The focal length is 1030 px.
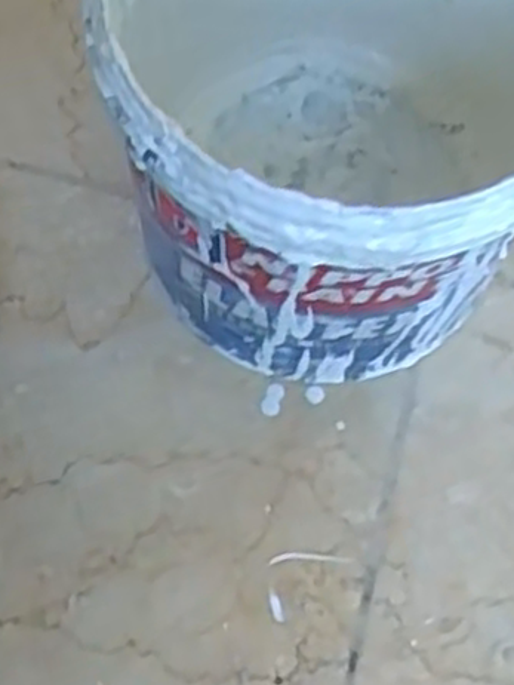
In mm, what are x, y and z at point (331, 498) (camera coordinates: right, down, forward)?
(33, 70, 466)

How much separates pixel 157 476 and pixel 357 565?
0.10 m

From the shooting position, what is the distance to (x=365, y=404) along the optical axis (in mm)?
480

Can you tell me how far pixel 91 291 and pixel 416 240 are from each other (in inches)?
8.68

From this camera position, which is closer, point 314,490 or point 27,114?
point 314,490

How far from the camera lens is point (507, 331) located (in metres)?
0.49

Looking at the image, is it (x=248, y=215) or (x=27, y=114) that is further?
(x=27, y=114)

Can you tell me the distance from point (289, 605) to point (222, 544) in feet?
0.13

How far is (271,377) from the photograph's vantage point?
1.574 feet

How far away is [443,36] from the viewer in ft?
1.63

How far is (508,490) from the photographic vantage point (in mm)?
469

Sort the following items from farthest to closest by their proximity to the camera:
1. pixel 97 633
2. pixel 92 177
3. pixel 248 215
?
1. pixel 92 177
2. pixel 97 633
3. pixel 248 215

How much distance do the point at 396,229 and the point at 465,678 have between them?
230 mm

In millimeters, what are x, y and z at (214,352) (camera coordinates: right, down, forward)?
(-20, 4, 486)

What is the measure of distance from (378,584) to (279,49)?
26.0cm

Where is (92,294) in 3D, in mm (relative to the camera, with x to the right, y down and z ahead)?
(-79, -23, 490)

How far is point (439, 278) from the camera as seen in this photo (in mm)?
369

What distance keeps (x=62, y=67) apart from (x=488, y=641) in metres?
0.34

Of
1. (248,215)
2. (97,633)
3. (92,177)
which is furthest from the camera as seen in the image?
(92,177)

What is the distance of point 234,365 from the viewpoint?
1.583ft

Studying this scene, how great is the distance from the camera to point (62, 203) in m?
0.50

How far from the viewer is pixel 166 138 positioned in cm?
31.1

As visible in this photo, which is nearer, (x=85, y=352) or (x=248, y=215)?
(x=248, y=215)
